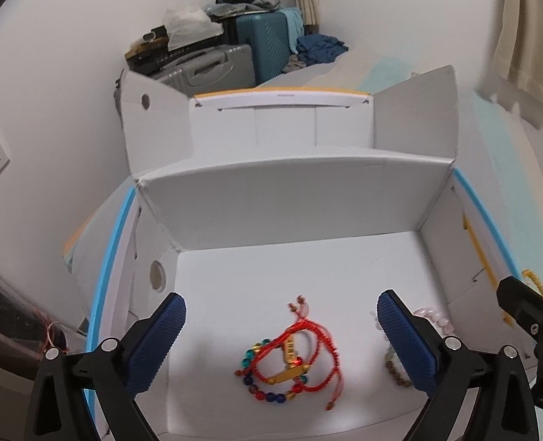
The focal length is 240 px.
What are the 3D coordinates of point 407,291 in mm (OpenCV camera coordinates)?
(161, 83, 241)

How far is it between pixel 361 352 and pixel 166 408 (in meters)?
0.212

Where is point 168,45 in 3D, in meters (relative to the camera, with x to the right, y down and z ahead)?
(-0.319, -0.538, 0.537)

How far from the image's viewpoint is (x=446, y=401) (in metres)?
0.036

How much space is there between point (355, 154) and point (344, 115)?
0.825ft

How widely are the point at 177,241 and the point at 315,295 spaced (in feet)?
0.575

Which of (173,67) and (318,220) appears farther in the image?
(173,67)

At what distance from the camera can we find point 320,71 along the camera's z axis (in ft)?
2.605

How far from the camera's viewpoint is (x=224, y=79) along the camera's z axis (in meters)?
0.671

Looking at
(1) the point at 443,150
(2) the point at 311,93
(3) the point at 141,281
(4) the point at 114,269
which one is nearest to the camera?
(4) the point at 114,269

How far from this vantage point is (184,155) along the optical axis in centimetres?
36.2

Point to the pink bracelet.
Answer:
(436, 317)

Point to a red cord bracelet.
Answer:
(306,347)

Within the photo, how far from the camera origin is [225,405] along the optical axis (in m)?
0.178

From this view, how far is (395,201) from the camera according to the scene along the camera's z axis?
25.0cm

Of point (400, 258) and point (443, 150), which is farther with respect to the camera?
point (400, 258)

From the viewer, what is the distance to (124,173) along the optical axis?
0.759 metres

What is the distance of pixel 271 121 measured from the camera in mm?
408

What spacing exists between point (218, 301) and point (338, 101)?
39.4cm

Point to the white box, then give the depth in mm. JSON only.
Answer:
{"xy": [282, 216], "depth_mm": 259}
